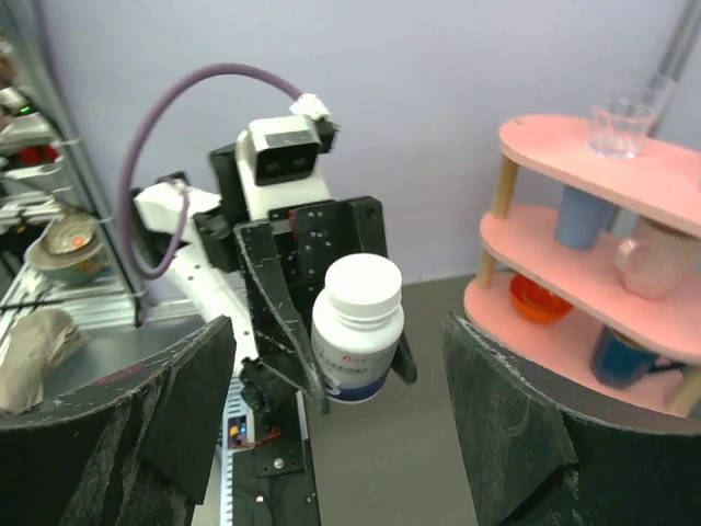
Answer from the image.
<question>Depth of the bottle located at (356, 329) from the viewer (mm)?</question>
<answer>217 mm</answer>
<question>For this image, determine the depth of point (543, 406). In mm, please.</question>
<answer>77 mm</answer>
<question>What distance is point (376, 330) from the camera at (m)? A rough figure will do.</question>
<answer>0.22 m</answer>
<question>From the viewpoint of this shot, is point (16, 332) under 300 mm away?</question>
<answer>no</answer>
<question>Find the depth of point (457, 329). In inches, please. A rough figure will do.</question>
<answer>5 in</answer>
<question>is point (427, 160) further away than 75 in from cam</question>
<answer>no</answer>
